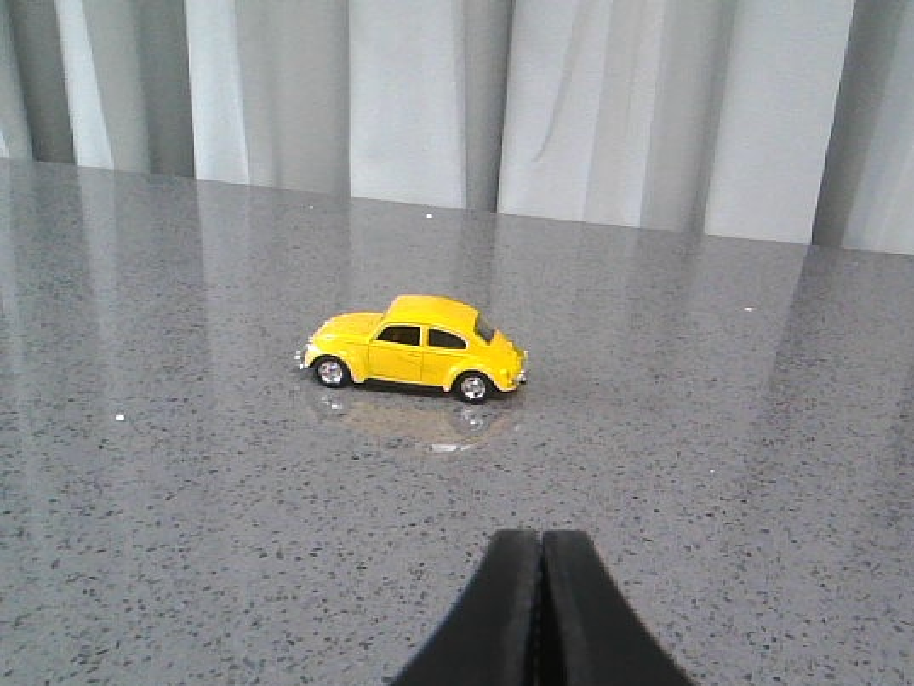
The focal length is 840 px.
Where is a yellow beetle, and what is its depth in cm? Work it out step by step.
Location: (433, 339)
Endpoints: (314, 334), (524, 357)
Span in pixels = √((524 − 314)² + (357 − 334)²) = 211 px
Actual span ≈ 10.3 cm
Distance from the camera = focal length × actual span / span in pixels = 840 × 10.3 / 211 = 41.0 cm
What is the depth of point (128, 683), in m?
0.233
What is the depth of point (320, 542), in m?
0.298
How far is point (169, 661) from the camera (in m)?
0.242
